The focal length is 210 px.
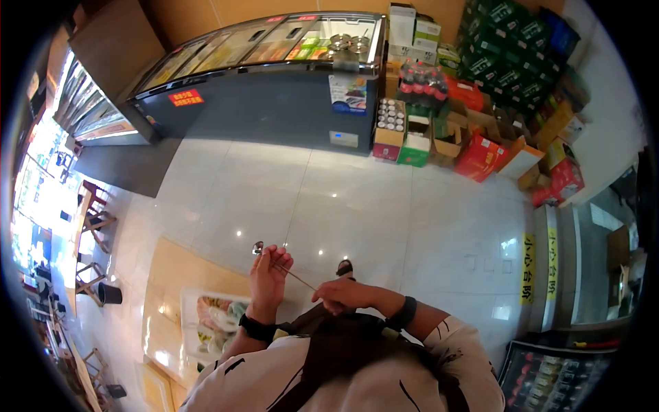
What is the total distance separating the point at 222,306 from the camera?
667 mm

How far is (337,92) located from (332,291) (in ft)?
3.323

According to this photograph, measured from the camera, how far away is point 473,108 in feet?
4.446

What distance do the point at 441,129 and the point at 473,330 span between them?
1.364 meters

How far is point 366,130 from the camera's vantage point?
1337 millimetres

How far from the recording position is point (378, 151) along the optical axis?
1.573 m

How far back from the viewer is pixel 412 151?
4.672 feet

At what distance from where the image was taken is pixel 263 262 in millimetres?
391

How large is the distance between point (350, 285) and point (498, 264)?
164.3cm

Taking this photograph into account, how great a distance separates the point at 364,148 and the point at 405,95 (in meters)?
0.544

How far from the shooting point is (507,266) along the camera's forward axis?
51.07 inches

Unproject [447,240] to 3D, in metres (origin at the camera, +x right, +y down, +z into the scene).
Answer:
(0.826, 0.294, 1.329)

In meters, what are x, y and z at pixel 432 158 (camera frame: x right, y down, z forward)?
(0.761, -0.304, 1.446)

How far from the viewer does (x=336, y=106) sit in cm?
119.8

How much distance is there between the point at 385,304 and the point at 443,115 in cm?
143.0

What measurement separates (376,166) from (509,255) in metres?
1.475

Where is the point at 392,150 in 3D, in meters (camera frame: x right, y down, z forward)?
(0.457, -0.364, 1.510)

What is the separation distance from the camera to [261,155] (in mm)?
1643
